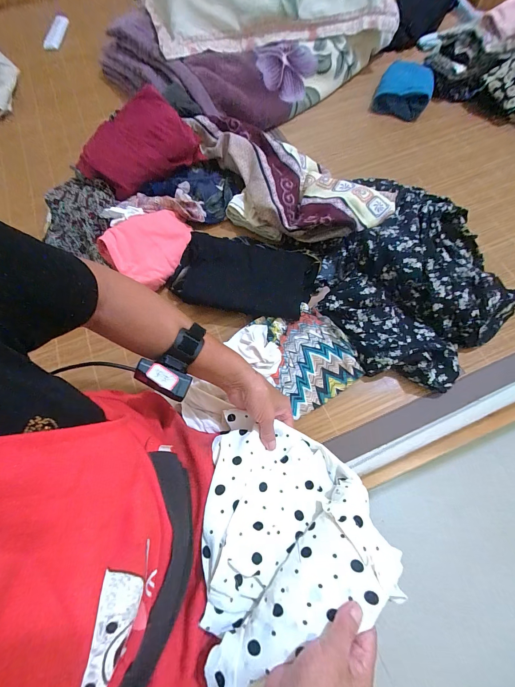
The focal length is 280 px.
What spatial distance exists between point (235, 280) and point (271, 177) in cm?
24.1

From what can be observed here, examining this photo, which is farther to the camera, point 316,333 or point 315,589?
point 316,333

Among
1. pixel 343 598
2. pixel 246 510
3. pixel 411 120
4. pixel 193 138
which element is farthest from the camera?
pixel 411 120

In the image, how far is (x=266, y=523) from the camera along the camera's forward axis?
37.6 cm

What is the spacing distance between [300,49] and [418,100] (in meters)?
0.354

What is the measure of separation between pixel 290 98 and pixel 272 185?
0.405m

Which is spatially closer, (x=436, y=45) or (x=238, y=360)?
(x=238, y=360)

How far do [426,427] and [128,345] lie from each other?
495mm

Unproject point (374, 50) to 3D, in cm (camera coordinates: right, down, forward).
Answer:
(36.4, -91.3, 88.5)

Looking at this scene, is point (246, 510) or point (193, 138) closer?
point (246, 510)

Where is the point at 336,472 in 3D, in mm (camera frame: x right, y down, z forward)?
(120, 196, 431)

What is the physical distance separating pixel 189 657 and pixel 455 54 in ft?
4.448

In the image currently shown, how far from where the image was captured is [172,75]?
714mm

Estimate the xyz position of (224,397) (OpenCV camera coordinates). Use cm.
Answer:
(-5.6, 9.3, 48.6)

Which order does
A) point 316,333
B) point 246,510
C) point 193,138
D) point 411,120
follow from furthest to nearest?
point 411,120, point 193,138, point 316,333, point 246,510

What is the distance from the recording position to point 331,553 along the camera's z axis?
331mm

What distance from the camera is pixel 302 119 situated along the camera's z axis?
83.6cm

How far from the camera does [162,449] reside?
14.01 inches

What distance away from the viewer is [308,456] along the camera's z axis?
1.412ft

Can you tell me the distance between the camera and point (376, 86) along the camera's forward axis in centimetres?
87.0

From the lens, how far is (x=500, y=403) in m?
0.507

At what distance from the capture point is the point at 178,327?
36.8 centimetres

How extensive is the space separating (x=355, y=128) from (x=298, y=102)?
0.598 ft
